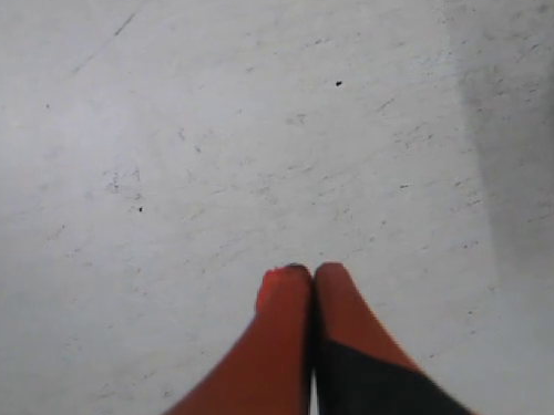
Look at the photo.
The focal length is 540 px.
Q: I want to know how far the spot at <114, 400> is from the camera. Give it in millimetres. Answer in JSON.
A: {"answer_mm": 277}
Q: Relative to the camera, is the spot at <400, 381> nearer than the spot at <325, 21>? Answer in JSON.
A: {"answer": true}
Q: Estimate depth: the spot at <167, 324>. Give it in millimetres. Answer in JSON.
A: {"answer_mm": 260}
